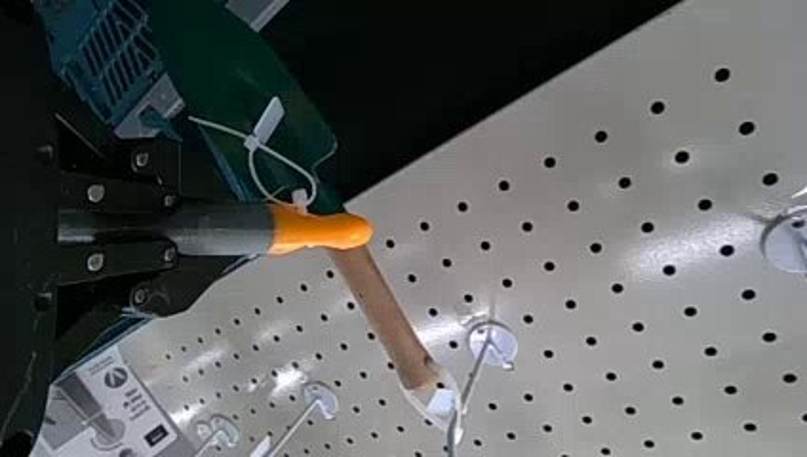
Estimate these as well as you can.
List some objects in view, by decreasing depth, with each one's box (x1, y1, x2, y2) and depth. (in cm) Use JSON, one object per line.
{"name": "metal pegboard hook", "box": [263, 383, 339, 457], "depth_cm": 35.9}
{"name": "metal pegboard hook", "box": [447, 320, 518, 457], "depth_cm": 28.0}
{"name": "teal plastic basket", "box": [36, 0, 164, 128], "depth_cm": 27.9}
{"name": "green trowel wooden handle", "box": [329, 246, 440, 390], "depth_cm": 19.3}

